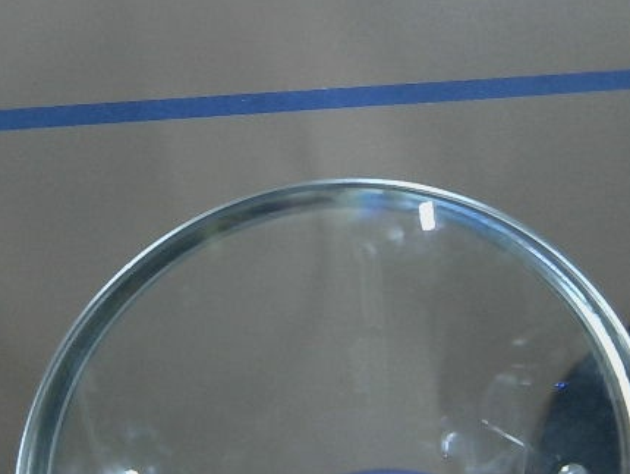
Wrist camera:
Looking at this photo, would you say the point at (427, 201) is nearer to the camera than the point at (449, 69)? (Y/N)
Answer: Y
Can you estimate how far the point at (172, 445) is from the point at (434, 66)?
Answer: That's roughly 8.5 inches.
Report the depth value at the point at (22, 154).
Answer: Close to 12.9 inches.
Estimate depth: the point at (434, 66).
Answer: Somewhere near 13.2 inches.
